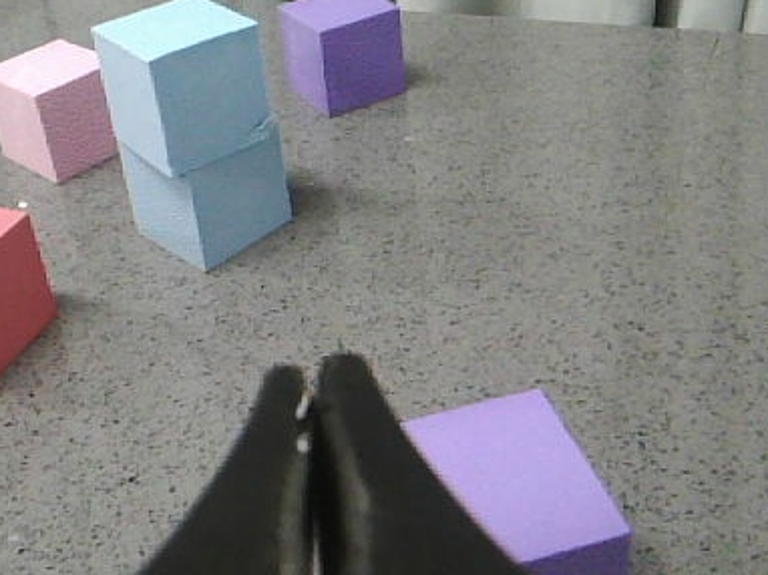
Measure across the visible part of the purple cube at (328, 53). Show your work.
True span ≈ 7.9 cm
Endpoints: (287, 67), (401, 31)
Span in pixels = √((401 - 287)² + (67 - 31)²) = 120 px
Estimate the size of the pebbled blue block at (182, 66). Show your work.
True span ≈ 8.4 cm
Endpoints: (169, 2), (204, 163)
Span in pixels = √((204 - 169)² + (163 - 2)²) = 165 px
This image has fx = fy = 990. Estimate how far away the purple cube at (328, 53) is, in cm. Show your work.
Distance from the camera = focal length · true span / span in pixels = 990 · 7.9 / 120 = 65.2 cm
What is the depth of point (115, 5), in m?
0.86
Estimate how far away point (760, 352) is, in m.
0.41
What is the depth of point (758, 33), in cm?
68.1
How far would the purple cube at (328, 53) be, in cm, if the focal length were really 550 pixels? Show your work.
Distance from the camera = focal length · true span / span in pixels = 550 · 7.9 / 120 = 36.2 cm
